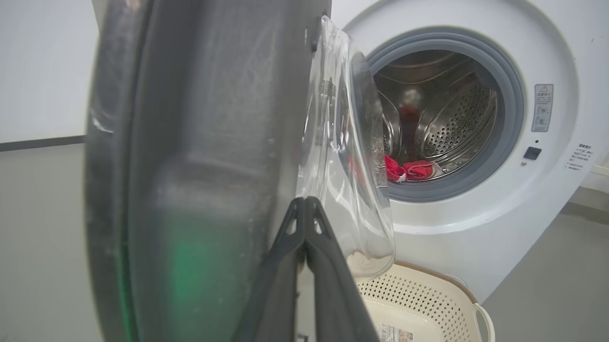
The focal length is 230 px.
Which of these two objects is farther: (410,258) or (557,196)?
(410,258)

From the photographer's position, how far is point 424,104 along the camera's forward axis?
73.8 cm

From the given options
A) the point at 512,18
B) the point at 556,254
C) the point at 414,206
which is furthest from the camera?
the point at 556,254

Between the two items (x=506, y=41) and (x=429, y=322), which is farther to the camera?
(x=429, y=322)

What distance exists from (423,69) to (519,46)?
346mm

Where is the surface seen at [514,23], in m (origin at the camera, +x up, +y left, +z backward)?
(0.217, -0.320, -0.328)

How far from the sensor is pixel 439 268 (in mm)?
555

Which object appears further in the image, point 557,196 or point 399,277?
point 399,277

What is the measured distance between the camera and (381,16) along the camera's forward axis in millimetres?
384

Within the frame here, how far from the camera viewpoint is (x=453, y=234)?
503 millimetres

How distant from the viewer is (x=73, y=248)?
2.182ft

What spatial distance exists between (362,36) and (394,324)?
65.0 cm

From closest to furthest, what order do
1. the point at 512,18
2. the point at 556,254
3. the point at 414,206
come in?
the point at 512,18 < the point at 414,206 < the point at 556,254

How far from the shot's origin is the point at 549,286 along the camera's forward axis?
669 millimetres

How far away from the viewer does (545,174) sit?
39.7 centimetres

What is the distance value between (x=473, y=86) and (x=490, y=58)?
295 millimetres

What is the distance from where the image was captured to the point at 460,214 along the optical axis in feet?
1.624

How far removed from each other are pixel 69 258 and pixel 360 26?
3.165 feet

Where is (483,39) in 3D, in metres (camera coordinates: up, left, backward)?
(0.203, -0.287, -0.352)

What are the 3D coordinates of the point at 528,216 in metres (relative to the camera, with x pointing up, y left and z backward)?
(-0.100, -0.443, -0.434)

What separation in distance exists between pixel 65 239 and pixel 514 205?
3.949ft

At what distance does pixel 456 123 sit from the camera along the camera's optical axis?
0.682 m

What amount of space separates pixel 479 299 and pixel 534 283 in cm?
30.8
